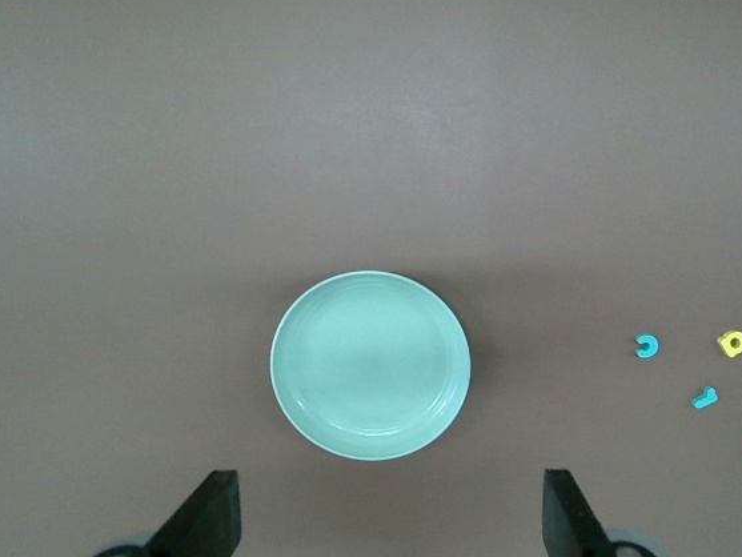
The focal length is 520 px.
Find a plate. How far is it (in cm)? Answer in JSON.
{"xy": [369, 356], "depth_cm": 53.1}
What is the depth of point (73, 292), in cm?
51.7
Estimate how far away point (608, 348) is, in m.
0.539
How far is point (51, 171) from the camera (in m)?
0.495
